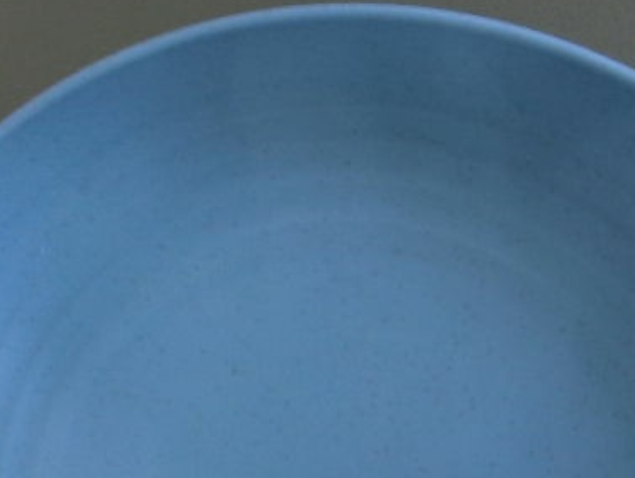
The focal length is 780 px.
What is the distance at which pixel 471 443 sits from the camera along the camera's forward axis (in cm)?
16.6

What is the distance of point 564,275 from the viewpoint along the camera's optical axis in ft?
0.535

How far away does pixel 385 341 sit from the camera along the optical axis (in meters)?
0.169

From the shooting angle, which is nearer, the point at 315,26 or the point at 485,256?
the point at 315,26

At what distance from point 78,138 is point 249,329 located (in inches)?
2.15

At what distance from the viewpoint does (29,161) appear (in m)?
0.157

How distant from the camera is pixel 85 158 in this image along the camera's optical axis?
0.160 meters

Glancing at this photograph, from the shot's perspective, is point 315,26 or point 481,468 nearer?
point 315,26

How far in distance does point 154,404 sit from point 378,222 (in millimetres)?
65

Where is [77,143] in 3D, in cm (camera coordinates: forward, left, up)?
(15.8, 4.8, 1.9)

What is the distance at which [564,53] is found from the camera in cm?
14.1

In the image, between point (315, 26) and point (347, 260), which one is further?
point (347, 260)

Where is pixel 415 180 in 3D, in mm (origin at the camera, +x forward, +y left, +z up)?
(165, -21, 12)

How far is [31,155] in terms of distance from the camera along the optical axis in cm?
15.6

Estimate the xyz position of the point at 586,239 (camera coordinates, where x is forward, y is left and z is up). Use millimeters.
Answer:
(160, -55, 0)

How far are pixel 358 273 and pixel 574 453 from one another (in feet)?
0.191

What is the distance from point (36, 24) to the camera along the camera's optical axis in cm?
18.8

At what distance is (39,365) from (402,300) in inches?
3.24

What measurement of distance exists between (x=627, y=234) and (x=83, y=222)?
11.3cm

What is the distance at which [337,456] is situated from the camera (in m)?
0.171

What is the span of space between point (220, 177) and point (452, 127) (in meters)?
0.050
